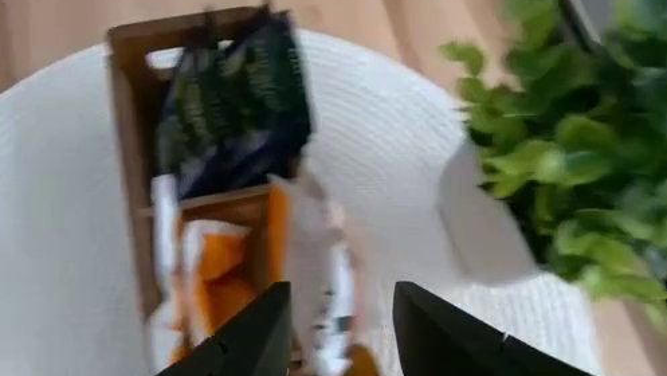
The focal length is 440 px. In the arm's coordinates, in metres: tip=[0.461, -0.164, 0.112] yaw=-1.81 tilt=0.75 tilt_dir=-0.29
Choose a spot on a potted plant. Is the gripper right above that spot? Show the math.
Potted plant: pixel (600, 133)
Going straight down, the gripper lands at: (341, 317)
Offset right in the picture ≈ 0.061 m
Offset up in the picture ≈ 0.037 m
Picture right, in the arm's axes = (cos(yaw), sin(yaw)) = (cos(-1.81), sin(-1.81)) = (-0.237, -0.972)
Picture up, in the arm's axes = (-sin(yaw), cos(yaw)) = (0.972, -0.237)
Move = offset right × picture right + offset up × picture up = 0.061 × (-0.237, -0.972) + 0.037 × (0.972, -0.237) = (0.022, -0.068) m
New position = tip + move = (0.461, -0.164) + (0.022, -0.068) = (0.483, -0.232) m
Length of the move = √(0.022² + (-0.068)²) = 0.071 m
Lined up (within 0.02 m)? 0.071 ≥ 0.02, so no
